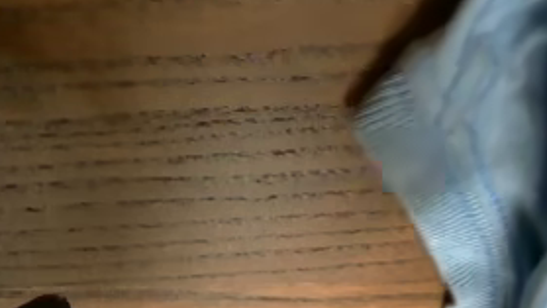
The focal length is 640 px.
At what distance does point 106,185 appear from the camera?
0.132 meters

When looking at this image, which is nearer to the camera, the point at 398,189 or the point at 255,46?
the point at 255,46

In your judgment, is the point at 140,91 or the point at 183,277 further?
the point at 183,277

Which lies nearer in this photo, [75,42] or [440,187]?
[75,42]

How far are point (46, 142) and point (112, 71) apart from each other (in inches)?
0.74

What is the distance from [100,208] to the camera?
5.33 inches

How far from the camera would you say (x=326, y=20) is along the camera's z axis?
0.118 meters

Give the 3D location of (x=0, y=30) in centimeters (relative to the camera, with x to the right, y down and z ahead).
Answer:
(-4.4, -2.1, 11.3)

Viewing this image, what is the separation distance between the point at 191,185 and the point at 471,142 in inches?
2.31

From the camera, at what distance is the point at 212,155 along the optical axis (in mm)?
132

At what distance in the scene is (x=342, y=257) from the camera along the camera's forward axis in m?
0.153

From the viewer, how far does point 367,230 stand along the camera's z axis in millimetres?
149

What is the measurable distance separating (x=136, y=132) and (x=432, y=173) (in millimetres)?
61

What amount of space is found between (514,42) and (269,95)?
49mm

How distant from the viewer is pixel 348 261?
0.505 feet

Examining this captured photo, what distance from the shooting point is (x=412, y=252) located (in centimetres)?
15.6

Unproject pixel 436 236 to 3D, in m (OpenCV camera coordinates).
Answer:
(0.038, 0.019, 0.147)

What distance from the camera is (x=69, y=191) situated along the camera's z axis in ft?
0.433

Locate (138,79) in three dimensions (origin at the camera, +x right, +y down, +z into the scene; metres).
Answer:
(-0.024, -0.014, 0.121)
